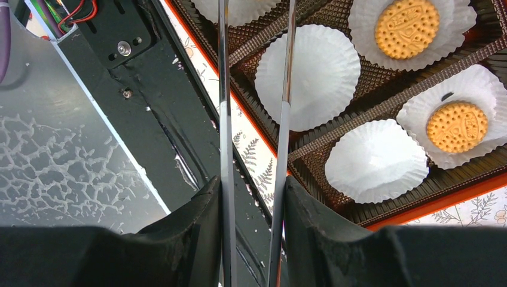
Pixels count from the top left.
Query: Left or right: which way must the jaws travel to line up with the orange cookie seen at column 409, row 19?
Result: Right, no doubt.
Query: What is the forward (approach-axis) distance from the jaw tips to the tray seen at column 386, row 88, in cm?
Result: The tray seen at column 386, row 88 is 10.6 cm ahead.
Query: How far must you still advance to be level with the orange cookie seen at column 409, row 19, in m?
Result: Around 0.138 m forward.
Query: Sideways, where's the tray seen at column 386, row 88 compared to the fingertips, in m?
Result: Looks like 0.118 m right.
